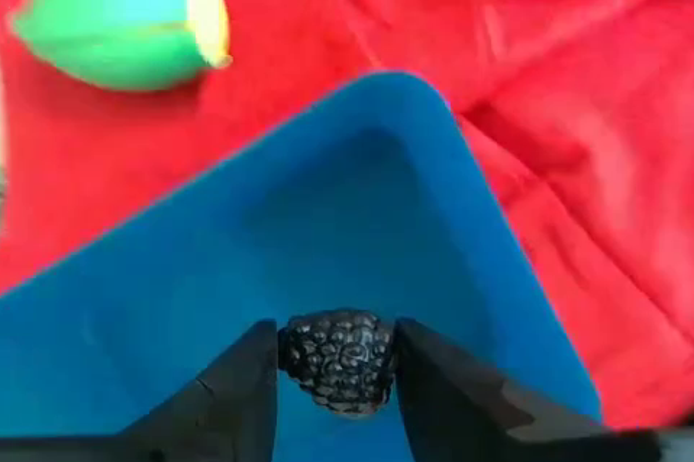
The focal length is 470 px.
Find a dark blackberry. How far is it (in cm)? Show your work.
Position in the image: (335, 358)
Edge pixels: (337, 310), (337, 413)
Apparent size = 413 - 310 = 103 px
True size ≈ 2.2 cm
Distance from the camera = focal length * true size / apparent size = 470 * 2.2 / 103 = 10.0 cm
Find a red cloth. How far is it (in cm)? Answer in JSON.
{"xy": [636, 157], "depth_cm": 17.2}
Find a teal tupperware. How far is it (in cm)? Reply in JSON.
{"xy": [187, 273], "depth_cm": 21.3}
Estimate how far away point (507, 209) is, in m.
0.183
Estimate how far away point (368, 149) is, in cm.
19.0
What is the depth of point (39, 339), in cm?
19.4
